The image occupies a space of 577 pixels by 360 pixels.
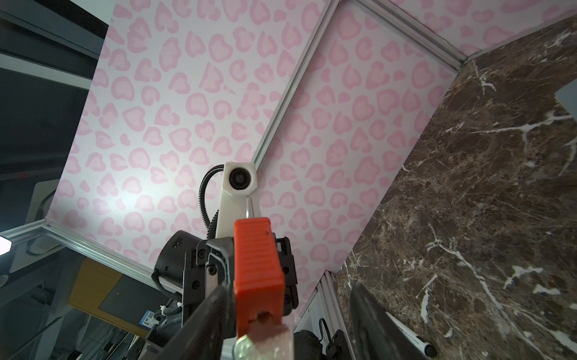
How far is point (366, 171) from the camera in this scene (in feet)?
2.18

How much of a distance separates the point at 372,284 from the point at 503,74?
1.641 ft

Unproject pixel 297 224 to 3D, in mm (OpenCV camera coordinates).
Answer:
(36, 141, 700)

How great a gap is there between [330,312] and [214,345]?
598mm

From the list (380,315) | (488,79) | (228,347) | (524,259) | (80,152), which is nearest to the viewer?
(380,315)

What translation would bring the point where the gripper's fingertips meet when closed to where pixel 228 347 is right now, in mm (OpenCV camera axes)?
(-56, 100, 100)

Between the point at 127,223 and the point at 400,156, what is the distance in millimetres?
933

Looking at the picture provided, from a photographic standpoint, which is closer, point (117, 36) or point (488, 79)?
point (488, 79)

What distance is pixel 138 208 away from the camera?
67.7 centimetres

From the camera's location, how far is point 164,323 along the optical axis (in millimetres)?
367

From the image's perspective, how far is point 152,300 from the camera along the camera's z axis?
31.01 inches

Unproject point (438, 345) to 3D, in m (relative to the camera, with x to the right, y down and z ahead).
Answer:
(0.224, 0.230, 0.299)

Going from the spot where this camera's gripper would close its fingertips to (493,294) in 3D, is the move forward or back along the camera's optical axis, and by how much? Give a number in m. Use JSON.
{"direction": "forward", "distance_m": 0.174}

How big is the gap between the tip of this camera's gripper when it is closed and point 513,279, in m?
0.34

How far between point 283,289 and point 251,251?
0.87 inches

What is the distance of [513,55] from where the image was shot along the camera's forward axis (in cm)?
41.1

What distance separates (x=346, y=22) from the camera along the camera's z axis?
584mm

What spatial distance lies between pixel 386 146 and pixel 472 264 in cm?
41.1

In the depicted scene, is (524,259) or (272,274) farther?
(524,259)

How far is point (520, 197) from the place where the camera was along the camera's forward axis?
0.29 meters

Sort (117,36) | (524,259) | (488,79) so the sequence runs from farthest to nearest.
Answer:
(117,36) → (488,79) → (524,259)

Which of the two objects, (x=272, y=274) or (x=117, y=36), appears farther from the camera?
(x=117, y=36)

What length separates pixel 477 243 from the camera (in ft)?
1.03

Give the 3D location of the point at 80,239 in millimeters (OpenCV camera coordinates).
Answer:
(-688, 184, 672)

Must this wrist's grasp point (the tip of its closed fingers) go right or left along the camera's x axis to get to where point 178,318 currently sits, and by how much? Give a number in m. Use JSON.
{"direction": "left", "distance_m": 0.187}

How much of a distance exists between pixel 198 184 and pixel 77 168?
0.39 metres

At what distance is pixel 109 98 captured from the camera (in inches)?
24.36
